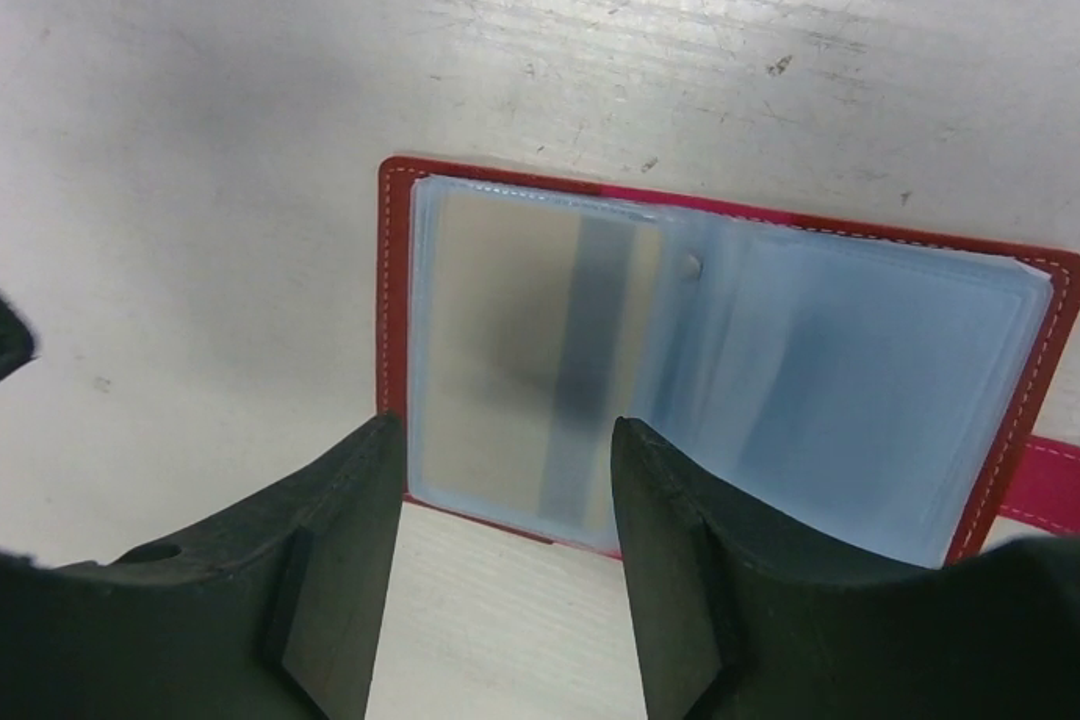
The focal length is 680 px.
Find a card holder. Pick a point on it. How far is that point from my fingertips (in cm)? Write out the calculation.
Where the fingertips would meet: pixel (505, 426), depth ≈ 14.9 cm
Card holder: pixel (820, 356), depth ≈ 15.3 cm
Ahead = object depth - fingertip depth = 15.3 - 14.9 = 0.4 cm
Right of the fingertips ≈ 7.1 cm
Down from the fingertips ≈ -1.5 cm
Distance = √(ahead² + right² + down²) = √(0.4² + 7.1² + (-1.5)²) = 7.3 cm
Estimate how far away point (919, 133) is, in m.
0.139
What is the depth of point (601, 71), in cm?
15.4
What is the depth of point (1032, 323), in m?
0.143
